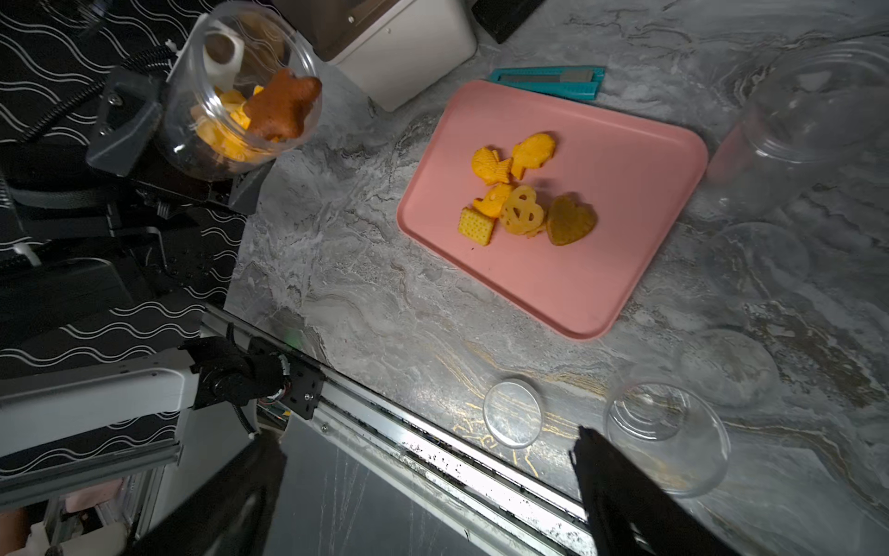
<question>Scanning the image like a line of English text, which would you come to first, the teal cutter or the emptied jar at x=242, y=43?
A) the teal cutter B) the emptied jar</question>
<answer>B</answer>
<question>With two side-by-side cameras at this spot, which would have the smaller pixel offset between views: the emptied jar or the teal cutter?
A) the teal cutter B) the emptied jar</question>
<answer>A</answer>
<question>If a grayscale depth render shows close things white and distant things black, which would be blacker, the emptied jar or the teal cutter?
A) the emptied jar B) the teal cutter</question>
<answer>B</answer>
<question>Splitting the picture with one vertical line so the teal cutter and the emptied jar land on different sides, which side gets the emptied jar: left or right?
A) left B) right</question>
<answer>A</answer>
